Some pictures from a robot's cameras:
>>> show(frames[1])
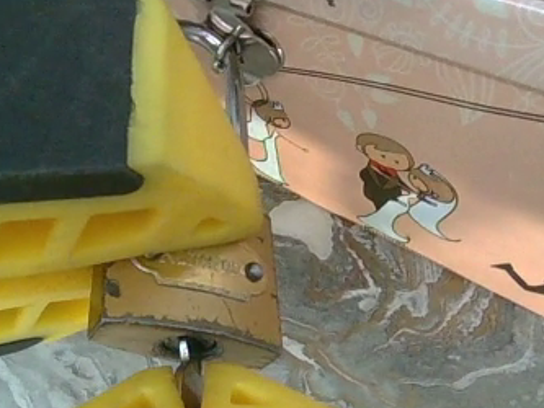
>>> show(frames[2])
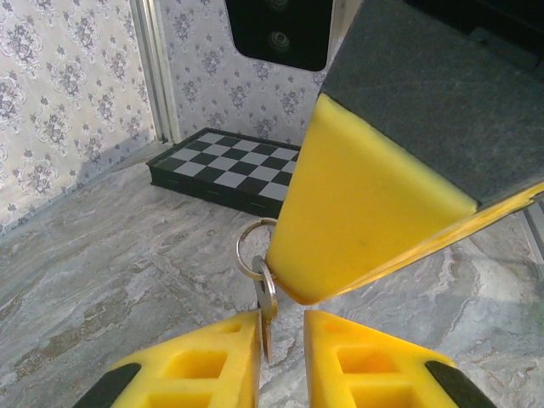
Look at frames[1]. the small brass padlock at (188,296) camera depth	3.7 in
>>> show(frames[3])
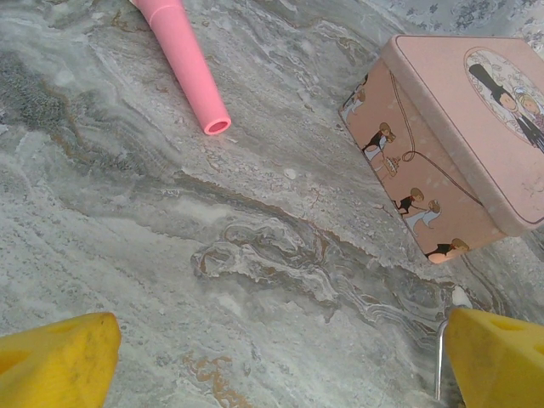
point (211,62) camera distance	11.6 in
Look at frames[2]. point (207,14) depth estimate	25.2 in
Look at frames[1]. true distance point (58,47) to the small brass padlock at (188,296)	1.6 in
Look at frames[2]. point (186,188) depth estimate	21.9 in
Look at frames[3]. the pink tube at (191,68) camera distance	9.9 in
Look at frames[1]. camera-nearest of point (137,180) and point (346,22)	point (137,180)
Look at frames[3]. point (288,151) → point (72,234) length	6.7 in
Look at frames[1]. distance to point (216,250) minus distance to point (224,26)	-1.5 in
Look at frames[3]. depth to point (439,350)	9.8 in
